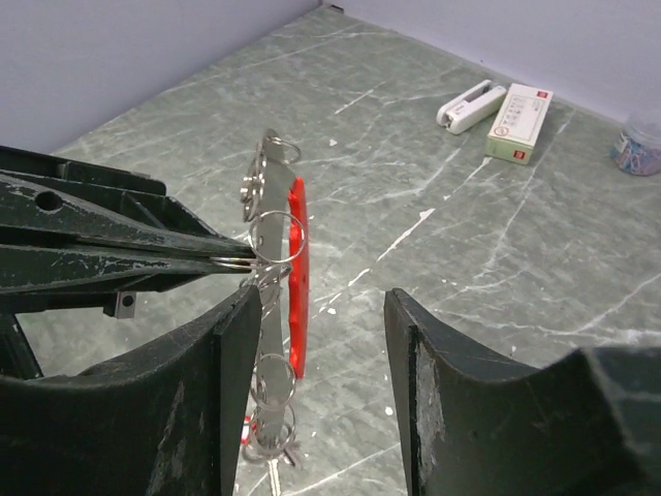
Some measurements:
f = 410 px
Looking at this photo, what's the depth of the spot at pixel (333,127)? 58.9 cm
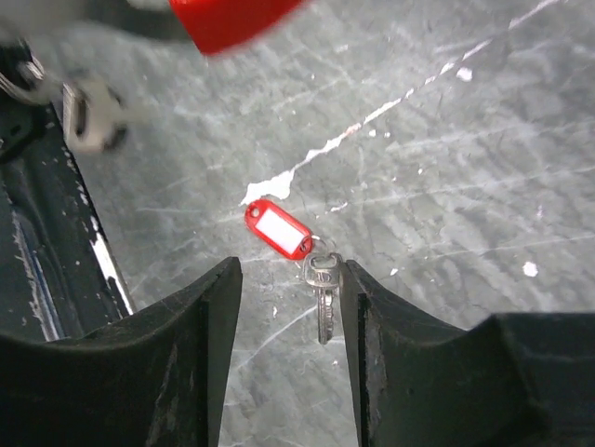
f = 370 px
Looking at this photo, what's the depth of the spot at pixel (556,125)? 18.9 cm
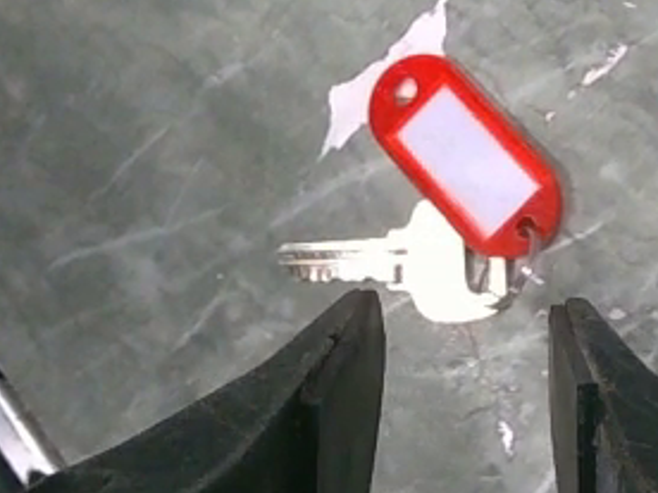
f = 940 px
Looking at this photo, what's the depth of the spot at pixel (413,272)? 19.1 cm
